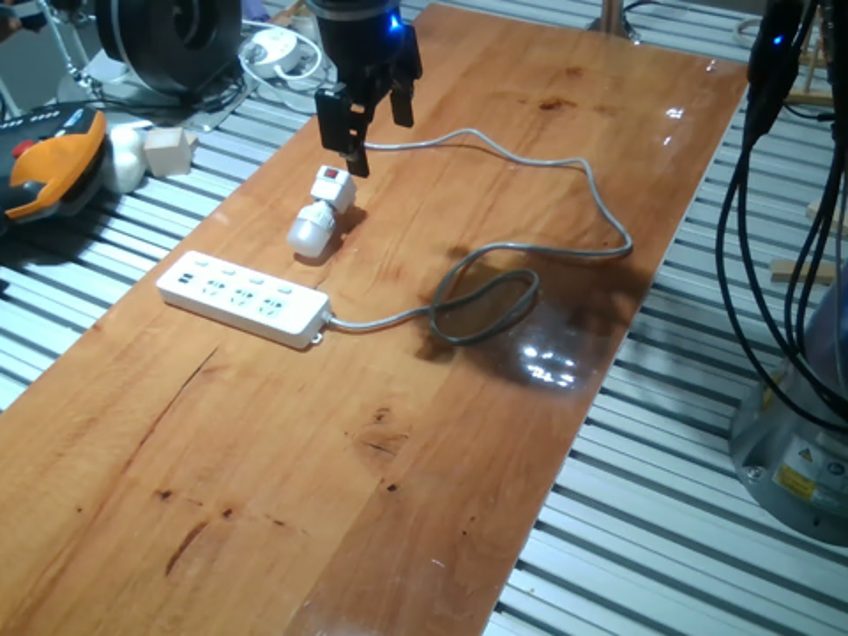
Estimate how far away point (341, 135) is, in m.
0.741
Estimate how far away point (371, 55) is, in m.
0.719
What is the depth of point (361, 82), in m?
0.744
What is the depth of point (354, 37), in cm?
70.5
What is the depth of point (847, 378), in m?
0.665
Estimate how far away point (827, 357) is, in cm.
67.8
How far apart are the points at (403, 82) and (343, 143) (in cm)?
10.3
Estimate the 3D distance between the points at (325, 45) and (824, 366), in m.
0.514
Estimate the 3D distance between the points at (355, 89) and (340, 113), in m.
0.032
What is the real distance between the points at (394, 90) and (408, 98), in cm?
1.6
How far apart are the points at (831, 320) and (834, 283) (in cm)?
3.3
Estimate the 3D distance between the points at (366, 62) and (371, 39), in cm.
2.2
